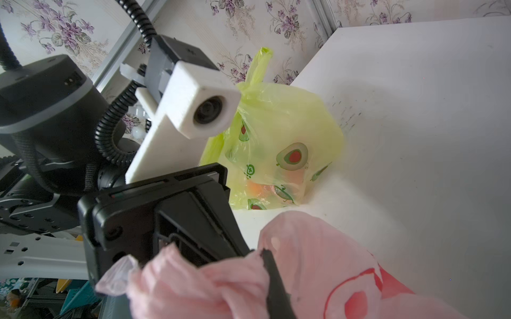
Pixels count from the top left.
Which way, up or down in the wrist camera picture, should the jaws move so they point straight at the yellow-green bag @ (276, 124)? up
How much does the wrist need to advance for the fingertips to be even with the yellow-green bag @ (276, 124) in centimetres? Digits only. 20.0
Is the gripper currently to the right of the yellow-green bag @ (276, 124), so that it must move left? nope
